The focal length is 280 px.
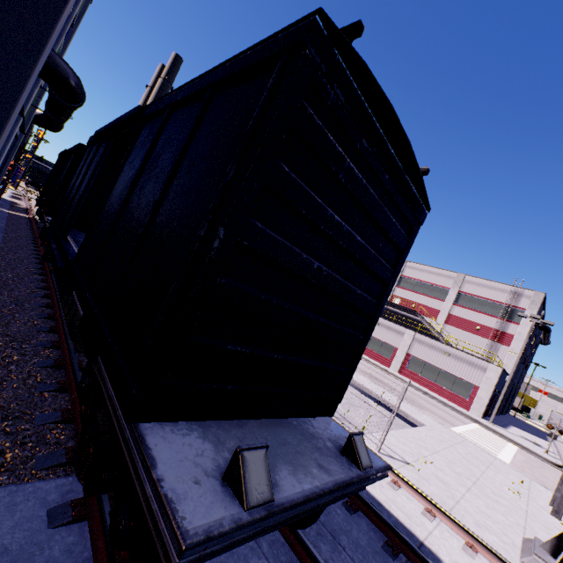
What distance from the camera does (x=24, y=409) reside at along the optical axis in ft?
12.4

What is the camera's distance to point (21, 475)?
295cm

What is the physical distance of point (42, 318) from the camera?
251 inches

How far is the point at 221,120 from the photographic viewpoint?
2842 mm

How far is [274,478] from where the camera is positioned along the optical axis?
224 centimetres

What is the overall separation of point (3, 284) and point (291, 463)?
9.02 m

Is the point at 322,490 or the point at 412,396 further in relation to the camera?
the point at 412,396

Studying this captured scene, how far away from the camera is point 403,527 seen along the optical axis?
4.93 m

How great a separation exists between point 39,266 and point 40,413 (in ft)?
26.8

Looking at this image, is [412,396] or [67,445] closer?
[67,445]

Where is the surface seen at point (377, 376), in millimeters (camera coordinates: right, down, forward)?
(8079, 7931, 23609)

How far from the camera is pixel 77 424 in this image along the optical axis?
12.3 feet

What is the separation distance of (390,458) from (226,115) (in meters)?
8.67

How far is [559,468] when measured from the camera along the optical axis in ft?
63.6

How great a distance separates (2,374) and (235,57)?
548cm

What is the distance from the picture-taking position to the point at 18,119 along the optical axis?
40.1 feet

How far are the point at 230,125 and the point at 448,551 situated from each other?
7.32 metres

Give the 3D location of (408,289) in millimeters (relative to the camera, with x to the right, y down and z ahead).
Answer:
(18655, 1226, 41312)

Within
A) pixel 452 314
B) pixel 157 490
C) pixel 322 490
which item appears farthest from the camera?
pixel 452 314

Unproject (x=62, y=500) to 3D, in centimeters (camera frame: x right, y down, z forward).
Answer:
(-222, 221, 285)

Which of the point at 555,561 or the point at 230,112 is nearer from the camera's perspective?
the point at 230,112

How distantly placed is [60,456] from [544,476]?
22456 millimetres

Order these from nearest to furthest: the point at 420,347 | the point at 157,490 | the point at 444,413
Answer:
the point at 157,490, the point at 444,413, the point at 420,347
